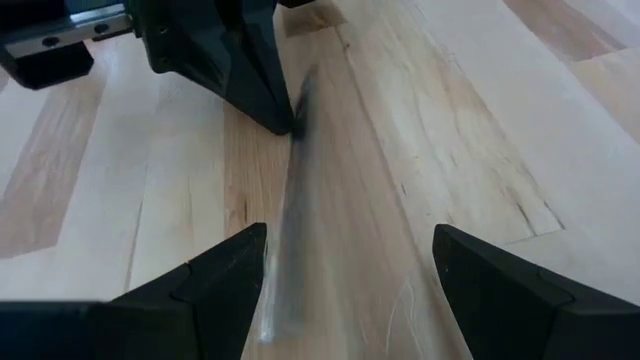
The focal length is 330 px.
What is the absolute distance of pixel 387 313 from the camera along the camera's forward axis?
115 millimetres

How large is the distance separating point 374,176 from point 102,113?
0.597ft

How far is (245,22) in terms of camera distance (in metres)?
0.153

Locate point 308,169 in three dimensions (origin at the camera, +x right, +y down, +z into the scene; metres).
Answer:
(-0.006, -0.006, 0.155)

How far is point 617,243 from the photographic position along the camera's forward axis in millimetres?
112

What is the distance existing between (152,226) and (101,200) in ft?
0.130

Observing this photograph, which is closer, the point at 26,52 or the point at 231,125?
the point at 26,52

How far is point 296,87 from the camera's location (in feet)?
0.613

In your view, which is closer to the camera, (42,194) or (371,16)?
(42,194)

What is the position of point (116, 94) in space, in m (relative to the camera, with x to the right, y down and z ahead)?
(-0.138, -0.059, 0.218)

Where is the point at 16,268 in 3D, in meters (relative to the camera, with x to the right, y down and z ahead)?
(-0.146, 0.042, 0.156)

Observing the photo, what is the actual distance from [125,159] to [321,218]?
0.121 metres

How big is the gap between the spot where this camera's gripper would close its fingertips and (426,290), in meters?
0.035

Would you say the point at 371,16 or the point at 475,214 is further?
the point at 371,16

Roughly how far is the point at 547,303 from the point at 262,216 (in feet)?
0.360

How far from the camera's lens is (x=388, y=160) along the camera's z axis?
14.9cm

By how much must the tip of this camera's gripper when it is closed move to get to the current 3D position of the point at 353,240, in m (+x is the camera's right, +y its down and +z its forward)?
(0.003, 0.005, 0.022)

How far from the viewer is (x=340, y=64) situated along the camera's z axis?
190 mm

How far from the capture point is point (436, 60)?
0.178 m

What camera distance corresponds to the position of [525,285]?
0.065 meters

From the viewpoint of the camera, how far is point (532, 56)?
6.53 inches

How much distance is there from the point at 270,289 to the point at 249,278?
0.043m

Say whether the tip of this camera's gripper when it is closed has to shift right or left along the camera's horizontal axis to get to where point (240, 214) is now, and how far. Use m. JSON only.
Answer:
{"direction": "left", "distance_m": 0.047}

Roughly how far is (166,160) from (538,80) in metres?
0.194

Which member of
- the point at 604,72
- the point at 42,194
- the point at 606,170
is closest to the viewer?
the point at 606,170

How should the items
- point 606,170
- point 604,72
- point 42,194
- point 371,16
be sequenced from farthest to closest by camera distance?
point 371,16 > point 42,194 > point 604,72 > point 606,170

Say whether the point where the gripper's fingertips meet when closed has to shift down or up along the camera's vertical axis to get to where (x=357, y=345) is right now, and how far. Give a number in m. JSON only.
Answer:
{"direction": "down", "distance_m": 0.038}
